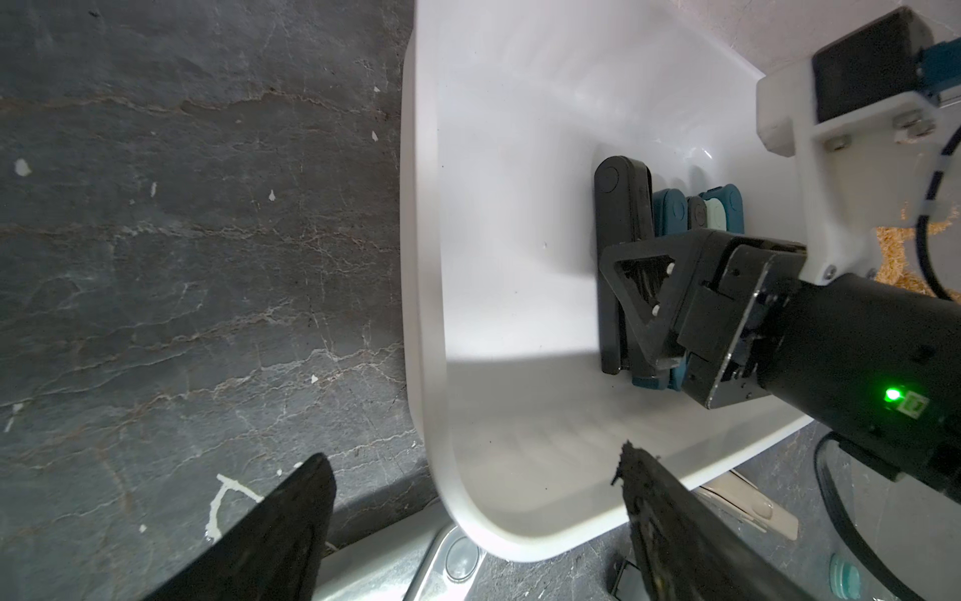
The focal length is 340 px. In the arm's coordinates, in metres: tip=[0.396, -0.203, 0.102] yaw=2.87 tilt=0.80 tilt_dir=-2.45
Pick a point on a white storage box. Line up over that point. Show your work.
White storage box: at (542, 86)
Spot straight below the gripper: (460, 465)
Error right in the image: about 0.085 m
Error up in the image: about 0.194 m
Image right, in the arm's axes = (cos(yaw), sin(yaw)) = (cos(2.87), sin(2.87)) = (-0.963, 0.268)
Image up, in the arm's axes = (-sin(yaw), cos(yaw)) = (-0.268, -0.963)
Move = error right * image right + error up * image up = 0.085 * (-0.963, 0.268) + 0.194 * (-0.268, -0.963) = (-0.134, -0.164) m
New position = tip + move = (0.396, -0.203) + (-0.134, -0.164) = (0.262, -0.367) m
Distance to move = sqrt((-0.134)^2 + (-0.164)^2) = 0.212 m
Lined up to begin with (within 0.02 m)? 0.212 >= 0.02, so no
